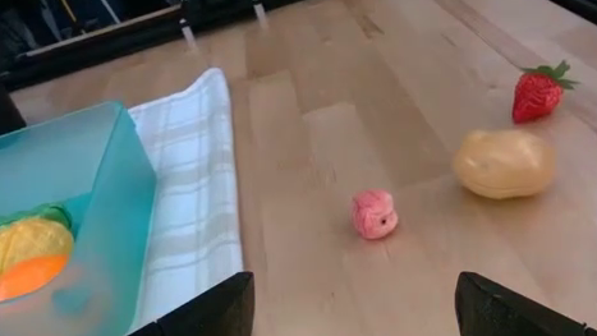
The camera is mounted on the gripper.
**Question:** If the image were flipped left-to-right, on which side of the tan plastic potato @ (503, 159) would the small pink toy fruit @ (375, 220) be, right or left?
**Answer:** right

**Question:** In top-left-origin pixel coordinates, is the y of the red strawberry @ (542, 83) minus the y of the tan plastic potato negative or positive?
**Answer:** negative

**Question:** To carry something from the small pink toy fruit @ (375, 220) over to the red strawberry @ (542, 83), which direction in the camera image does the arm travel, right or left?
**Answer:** right

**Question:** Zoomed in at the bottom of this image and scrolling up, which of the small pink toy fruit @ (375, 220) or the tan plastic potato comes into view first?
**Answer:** the small pink toy fruit

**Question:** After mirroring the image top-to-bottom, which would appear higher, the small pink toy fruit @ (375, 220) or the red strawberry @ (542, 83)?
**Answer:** the small pink toy fruit

